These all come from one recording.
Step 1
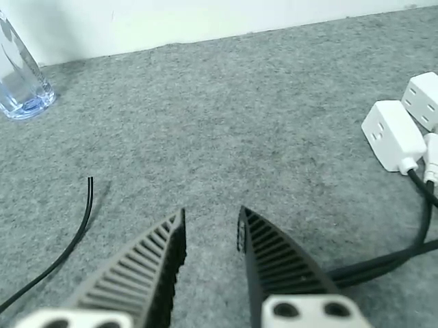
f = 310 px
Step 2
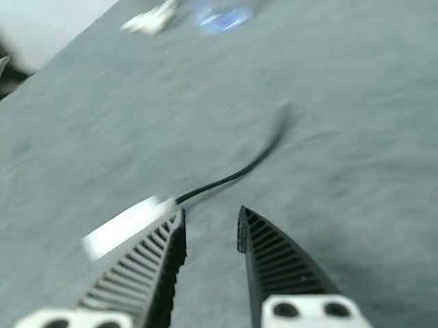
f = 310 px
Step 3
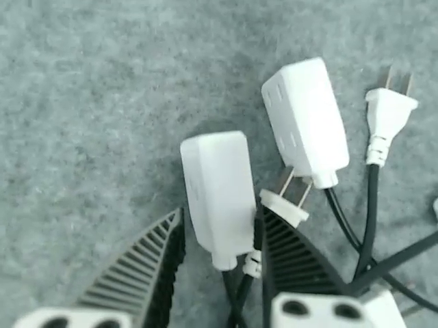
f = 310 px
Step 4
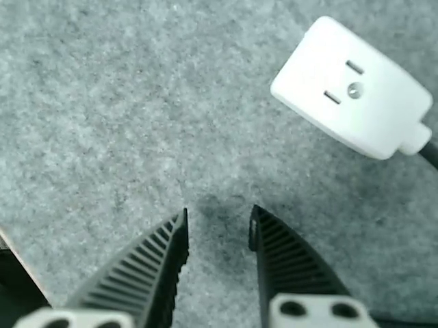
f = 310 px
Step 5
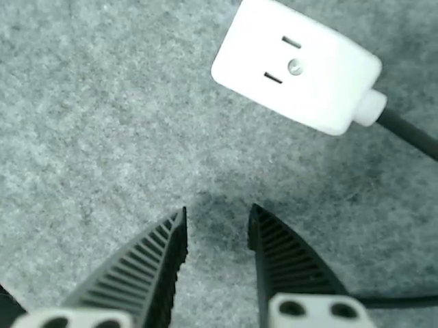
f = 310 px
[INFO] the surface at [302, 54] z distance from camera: 9 cm.
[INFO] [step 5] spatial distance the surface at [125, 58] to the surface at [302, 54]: 6 cm.
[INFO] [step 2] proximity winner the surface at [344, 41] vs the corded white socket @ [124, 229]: The corded white socket @ [124, 229].
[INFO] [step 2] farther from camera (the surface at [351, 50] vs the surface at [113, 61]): The surface at [113, 61].
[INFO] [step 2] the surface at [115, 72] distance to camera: 36 cm.
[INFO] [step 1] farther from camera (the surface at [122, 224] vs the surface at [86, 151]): The surface at [86, 151].
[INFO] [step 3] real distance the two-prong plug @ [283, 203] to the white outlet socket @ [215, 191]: 4 cm.
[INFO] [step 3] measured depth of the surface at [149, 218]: 14 cm.
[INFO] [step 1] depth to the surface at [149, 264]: 9 cm.
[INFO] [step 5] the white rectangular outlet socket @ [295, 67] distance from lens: 9 cm.
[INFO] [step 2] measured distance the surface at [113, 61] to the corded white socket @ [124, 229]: 24 cm.
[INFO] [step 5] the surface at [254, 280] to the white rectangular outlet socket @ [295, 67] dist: 9 cm.
